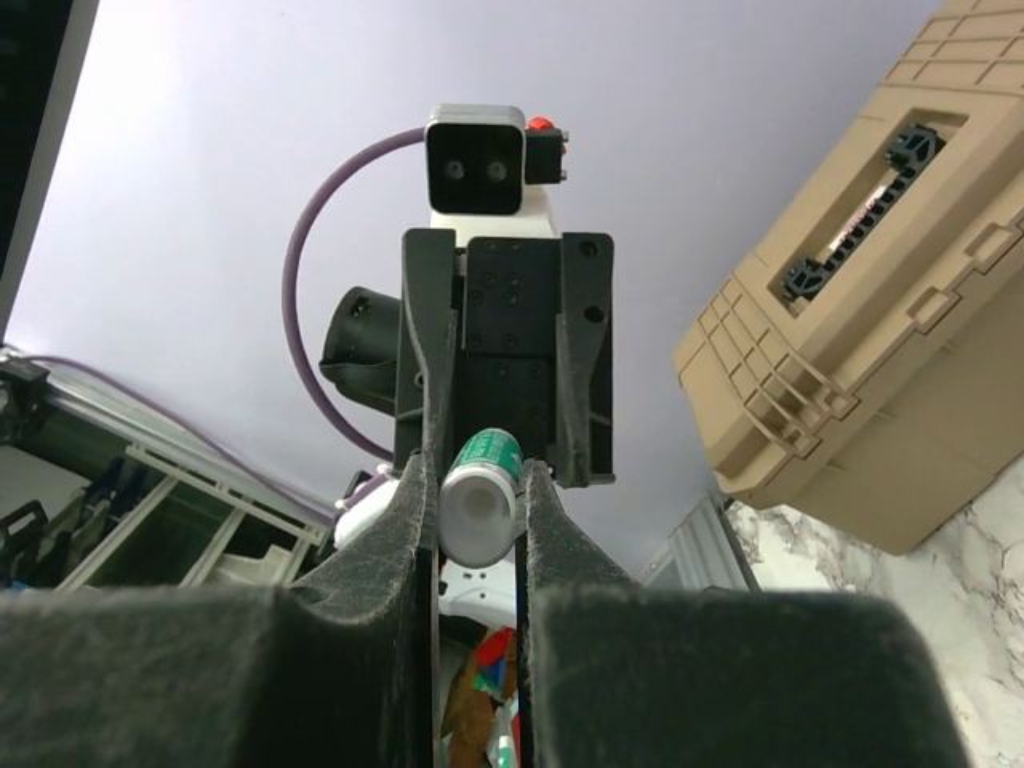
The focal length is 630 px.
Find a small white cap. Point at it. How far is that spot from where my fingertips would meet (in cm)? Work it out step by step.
Where the fingertips would meet: pixel (492, 470), depth ≈ 14.9 cm
Small white cap: pixel (482, 551), depth ≈ 12.3 cm
Forward = object depth − fingertip depth = 12.3 − 14.9 = -2.6 cm
Right of the fingertips ≈ -0.1 cm
Down from the fingertips ≈ 1.2 cm
Total distance = √(forward² + right² + down²) = √((-2.6)² + (-0.1)² + 1.2²) = 2.9 cm
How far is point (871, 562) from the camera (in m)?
0.578
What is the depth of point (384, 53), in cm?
66.4
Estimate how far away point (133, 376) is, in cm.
83.3
